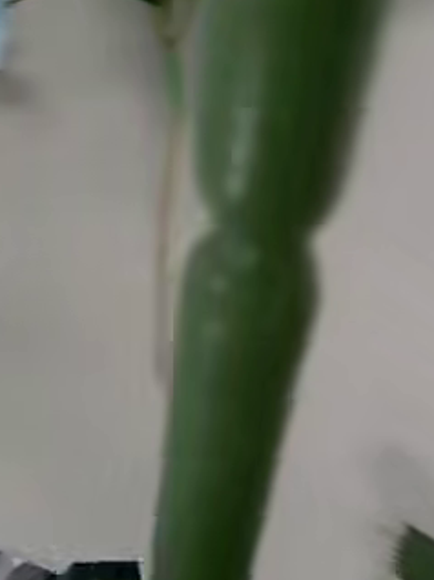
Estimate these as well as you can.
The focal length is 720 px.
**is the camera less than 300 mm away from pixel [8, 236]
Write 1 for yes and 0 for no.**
0

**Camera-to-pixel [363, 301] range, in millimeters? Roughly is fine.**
It's about 314 mm away.

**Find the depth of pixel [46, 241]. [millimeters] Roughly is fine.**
388 mm from the camera.

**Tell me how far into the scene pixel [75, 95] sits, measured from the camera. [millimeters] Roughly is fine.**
Somewhere near 349 mm.

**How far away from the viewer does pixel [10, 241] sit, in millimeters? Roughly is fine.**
401 mm or so.

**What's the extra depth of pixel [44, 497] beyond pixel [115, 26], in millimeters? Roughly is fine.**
Pixel [44, 497] sits 129 mm further back.

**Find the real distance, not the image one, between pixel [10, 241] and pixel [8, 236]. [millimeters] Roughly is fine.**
Somewhere around 3 mm.

